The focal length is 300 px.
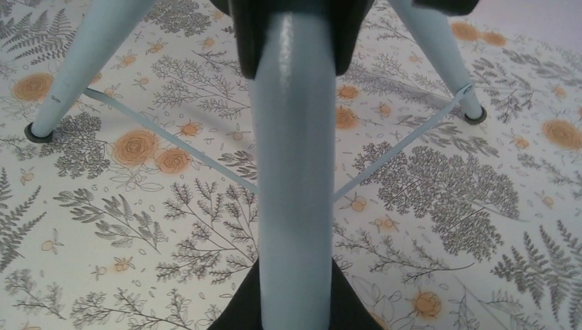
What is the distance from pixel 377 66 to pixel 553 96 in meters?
0.21

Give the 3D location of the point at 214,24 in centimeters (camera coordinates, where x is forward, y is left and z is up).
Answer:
(38.0, 10.1, 18.6)

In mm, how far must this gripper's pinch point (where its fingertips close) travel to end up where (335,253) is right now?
152

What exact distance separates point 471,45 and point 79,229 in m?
0.48

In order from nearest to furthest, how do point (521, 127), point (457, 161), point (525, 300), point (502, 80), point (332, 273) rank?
1. point (332, 273)
2. point (525, 300)
3. point (457, 161)
4. point (521, 127)
5. point (502, 80)

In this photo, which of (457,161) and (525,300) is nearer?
(525,300)

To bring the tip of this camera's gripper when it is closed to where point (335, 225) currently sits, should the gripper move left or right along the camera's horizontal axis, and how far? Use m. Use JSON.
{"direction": "right", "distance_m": 0.035}

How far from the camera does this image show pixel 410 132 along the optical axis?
30.5 centimetres

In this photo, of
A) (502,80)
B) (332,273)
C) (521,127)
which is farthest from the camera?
(502,80)

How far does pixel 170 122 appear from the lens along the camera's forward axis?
11.73 inches

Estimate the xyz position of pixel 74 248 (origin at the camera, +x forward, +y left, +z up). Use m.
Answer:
(0.232, 0.173, -0.064)

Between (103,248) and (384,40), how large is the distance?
15.06 inches

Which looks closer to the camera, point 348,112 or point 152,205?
point 152,205

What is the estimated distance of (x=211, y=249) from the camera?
0.777ft

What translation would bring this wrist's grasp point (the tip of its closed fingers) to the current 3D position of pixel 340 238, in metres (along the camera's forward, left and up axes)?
(0.151, -0.038, -0.025)

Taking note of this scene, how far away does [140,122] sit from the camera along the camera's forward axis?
11.51 inches

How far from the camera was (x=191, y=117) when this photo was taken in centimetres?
30.2

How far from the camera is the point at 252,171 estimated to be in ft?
0.90

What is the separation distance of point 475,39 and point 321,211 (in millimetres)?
444

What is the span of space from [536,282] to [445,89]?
213 millimetres

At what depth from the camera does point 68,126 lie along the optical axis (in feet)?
0.95

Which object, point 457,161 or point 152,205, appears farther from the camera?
point 457,161

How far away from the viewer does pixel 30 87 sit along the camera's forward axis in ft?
1.02

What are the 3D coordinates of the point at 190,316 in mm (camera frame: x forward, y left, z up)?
(212, 74, -108)

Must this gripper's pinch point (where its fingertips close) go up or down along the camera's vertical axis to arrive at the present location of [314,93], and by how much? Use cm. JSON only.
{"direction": "up", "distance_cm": 4.8}

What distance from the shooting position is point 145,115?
0.990 feet

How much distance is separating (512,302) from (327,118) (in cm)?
26.2
